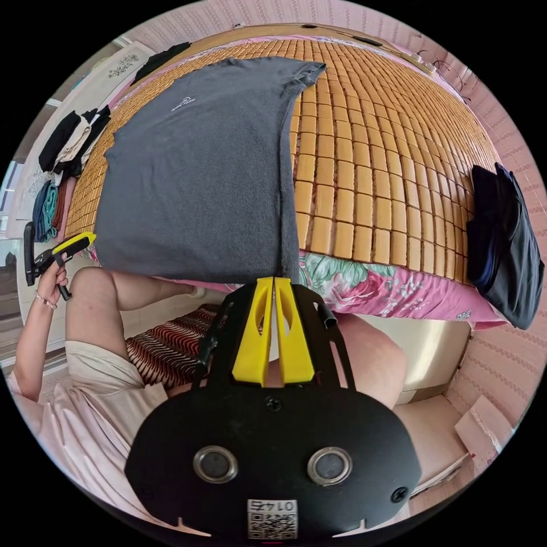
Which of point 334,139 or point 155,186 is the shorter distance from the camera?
Point 334,139 is closer to the camera.
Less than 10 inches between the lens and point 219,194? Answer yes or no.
Yes
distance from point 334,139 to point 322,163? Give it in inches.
Around 1.9 inches, point to point.
